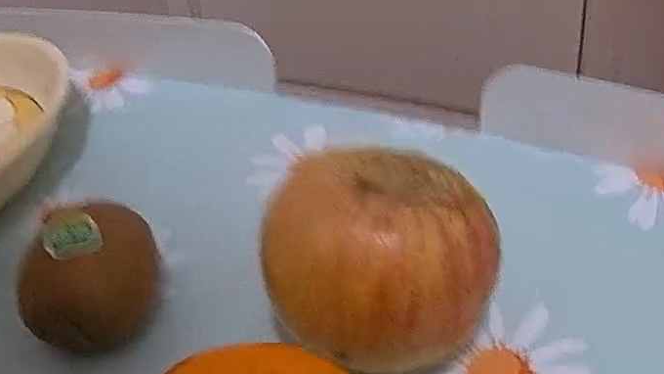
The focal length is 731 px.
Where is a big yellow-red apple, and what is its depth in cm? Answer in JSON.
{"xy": [381, 258], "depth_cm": 19.2}
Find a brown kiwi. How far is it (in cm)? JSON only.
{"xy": [88, 277], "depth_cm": 23.8}
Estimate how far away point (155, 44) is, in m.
0.382
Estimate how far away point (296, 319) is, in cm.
21.5
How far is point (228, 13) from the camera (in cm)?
143.0
